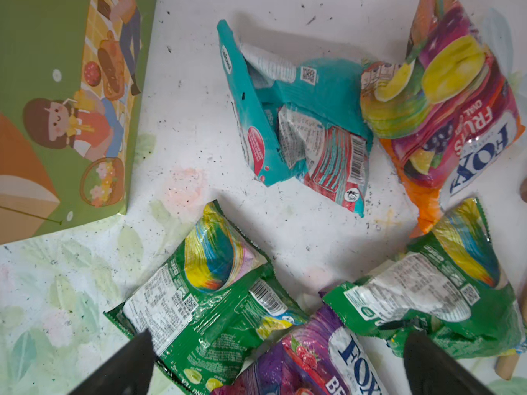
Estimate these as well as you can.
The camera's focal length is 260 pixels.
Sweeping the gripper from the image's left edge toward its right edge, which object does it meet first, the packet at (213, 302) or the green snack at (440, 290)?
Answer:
the packet
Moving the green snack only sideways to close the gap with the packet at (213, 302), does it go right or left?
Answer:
left
